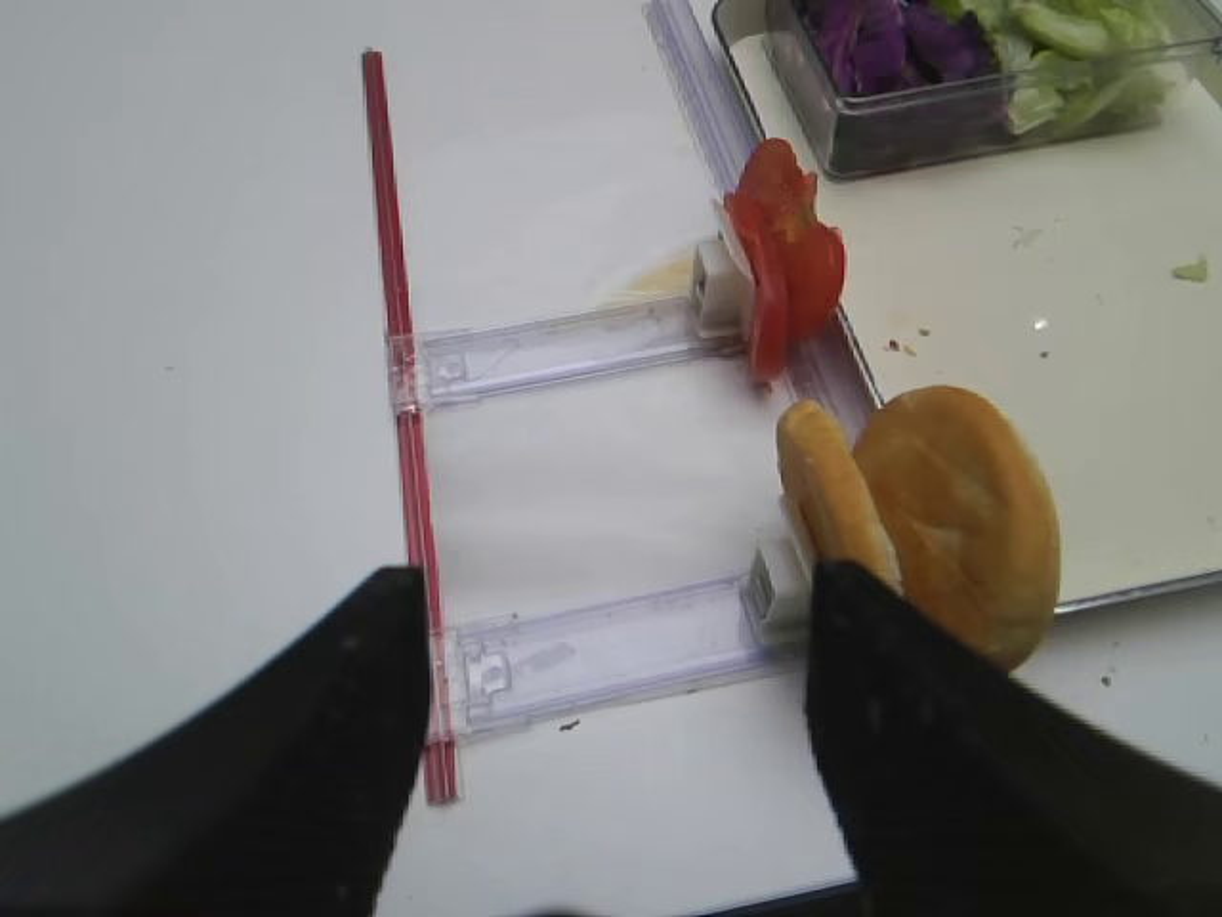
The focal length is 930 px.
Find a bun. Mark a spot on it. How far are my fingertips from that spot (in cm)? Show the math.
Where the fingertips would meet: pixel (621, 630), depth ≈ 12.1 cm
Bun: pixel (961, 491), depth ≈ 27.7 cm
Ahead = object depth - fingertip depth = 27.7 - 12.1 = 15.6 cm
Right of the fingertips ≈ 10.2 cm
Down from the fingertips ≈ -0.5 cm
Straight-line distance = √(ahead² + right² + down²) = √(15.6² + 10.2² + (-0.5)²) = 18.6 cm
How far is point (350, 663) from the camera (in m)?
0.09
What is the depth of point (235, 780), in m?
0.07
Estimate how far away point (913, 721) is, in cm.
8.2
